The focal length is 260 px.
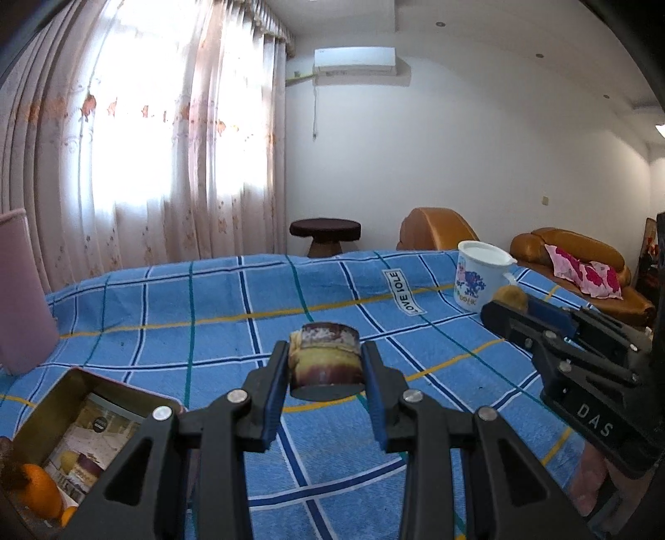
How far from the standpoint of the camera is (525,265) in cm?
184.0

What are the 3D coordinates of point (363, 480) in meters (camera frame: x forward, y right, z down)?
(0.135, 0.026, 0.135)

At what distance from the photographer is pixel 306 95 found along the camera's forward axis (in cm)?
206.8

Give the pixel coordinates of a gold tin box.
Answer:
[75, 424]

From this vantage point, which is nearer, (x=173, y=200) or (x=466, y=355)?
(x=466, y=355)

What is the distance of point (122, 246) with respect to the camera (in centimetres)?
87.1

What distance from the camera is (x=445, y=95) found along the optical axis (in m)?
1.780

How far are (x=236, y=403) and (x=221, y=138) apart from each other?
1779 mm

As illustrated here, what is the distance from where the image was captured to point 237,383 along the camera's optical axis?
8.68 inches

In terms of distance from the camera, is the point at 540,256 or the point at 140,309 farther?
the point at 540,256

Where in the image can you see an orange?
(42, 490)

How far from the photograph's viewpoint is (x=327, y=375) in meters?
0.095

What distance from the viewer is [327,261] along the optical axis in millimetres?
388

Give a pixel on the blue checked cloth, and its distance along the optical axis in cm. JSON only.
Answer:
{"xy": [208, 316], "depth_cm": 31.5}

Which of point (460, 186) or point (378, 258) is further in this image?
point (460, 186)

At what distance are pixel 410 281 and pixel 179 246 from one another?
1.242 metres

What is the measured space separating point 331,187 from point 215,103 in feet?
4.716

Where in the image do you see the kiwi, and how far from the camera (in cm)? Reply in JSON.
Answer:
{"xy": [510, 296], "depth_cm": 12.2}

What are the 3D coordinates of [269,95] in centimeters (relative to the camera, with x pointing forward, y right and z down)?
(175.7, -48.9, -166.8)

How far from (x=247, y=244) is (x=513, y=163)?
2730 mm

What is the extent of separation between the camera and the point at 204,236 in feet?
4.529
